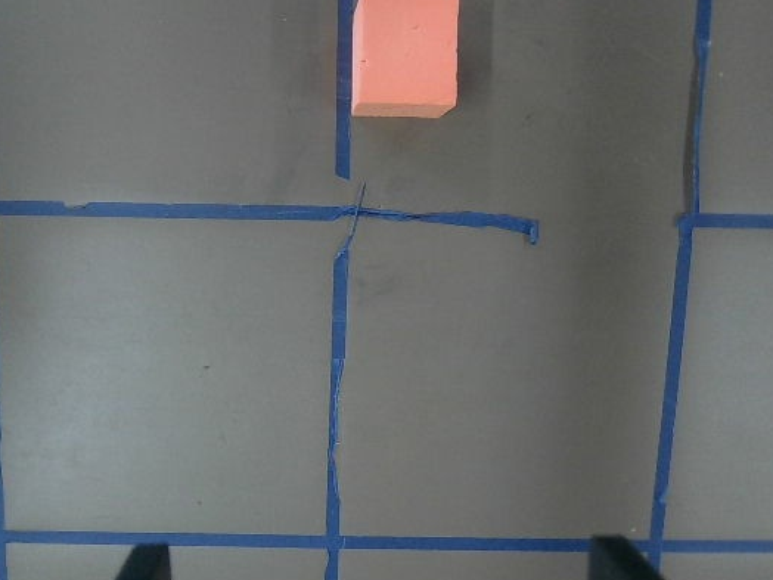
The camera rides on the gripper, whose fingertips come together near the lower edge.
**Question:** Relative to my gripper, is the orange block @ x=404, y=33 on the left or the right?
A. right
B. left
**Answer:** A. right

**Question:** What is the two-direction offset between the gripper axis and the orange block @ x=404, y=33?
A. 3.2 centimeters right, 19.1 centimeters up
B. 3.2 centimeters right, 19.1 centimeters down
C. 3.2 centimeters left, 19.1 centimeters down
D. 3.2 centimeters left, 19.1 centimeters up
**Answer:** A. 3.2 centimeters right, 19.1 centimeters up

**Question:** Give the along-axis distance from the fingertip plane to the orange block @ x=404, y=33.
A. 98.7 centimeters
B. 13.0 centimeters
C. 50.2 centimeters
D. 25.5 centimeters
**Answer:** D. 25.5 centimeters

